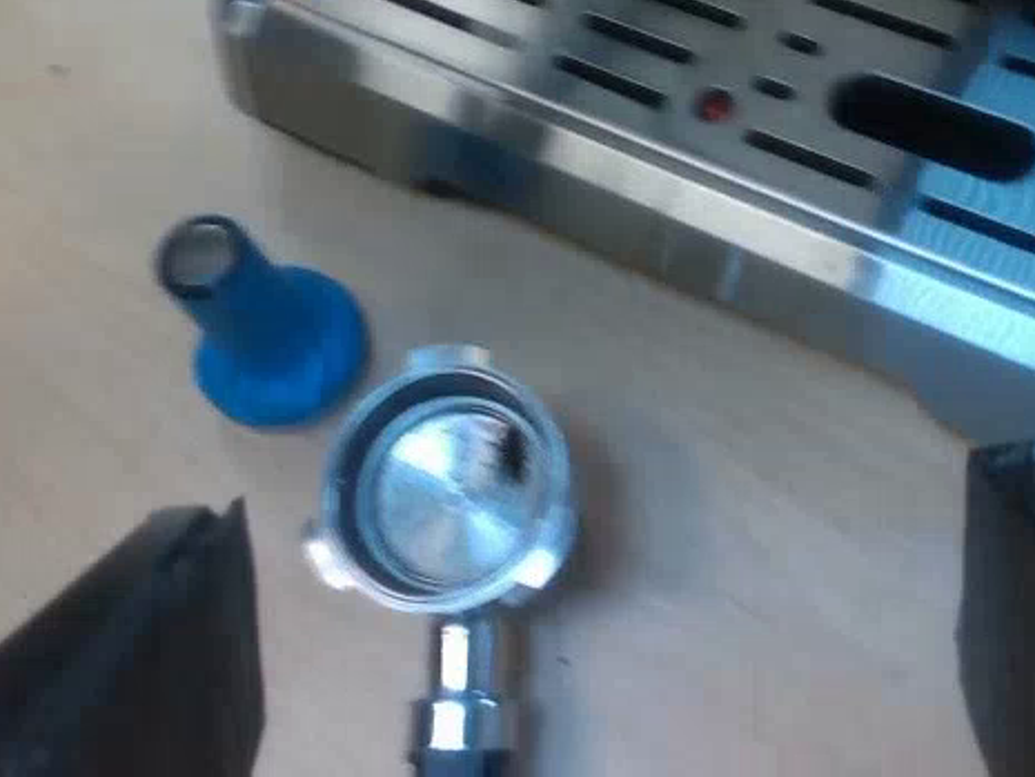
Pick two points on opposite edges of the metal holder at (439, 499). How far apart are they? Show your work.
Actual size ≈ 5.7 cm
Edges: (313, 525), (549, 589)
Apparent size = √((549 − 313)² + (589 − 525)²) = 245 px
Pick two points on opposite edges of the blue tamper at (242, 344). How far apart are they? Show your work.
Actual size ≈ 4.7 cm
Edges: (209, 402), (288, 265)
Apparent size = √((288 − 209)² + (402 − 265)²) = 158 px
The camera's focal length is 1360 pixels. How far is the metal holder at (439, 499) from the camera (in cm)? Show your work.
Depth = focal length × actual size / apparent size = 1360 × 5.7 / 245 = 31.6 cm
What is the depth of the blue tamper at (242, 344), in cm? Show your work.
Depth = focal length × actual size / apparent size = 1360 × 4.7 / 158 = 40.5 cm
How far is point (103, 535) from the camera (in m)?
0.398
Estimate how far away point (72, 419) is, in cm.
41.7
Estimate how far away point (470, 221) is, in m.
0.426
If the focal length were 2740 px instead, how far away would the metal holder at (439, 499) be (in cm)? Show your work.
Depth = focal length × actual size / apparent size = 2740 × 5.7 / 245 = 63.7 cm
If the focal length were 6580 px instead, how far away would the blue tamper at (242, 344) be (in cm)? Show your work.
Depth = focal length × actual size / apparent size = 6580 × 4.7 / 158 = 195.7 cm
